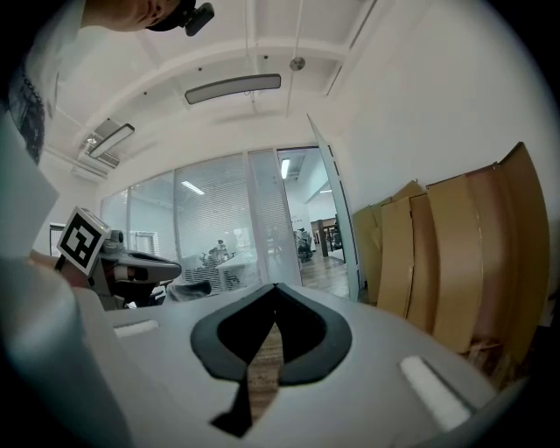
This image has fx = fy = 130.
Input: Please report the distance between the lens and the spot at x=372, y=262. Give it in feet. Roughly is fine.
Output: 4 ft
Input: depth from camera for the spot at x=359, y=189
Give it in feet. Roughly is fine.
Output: 5 ft
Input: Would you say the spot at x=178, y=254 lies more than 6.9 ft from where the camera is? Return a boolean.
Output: False
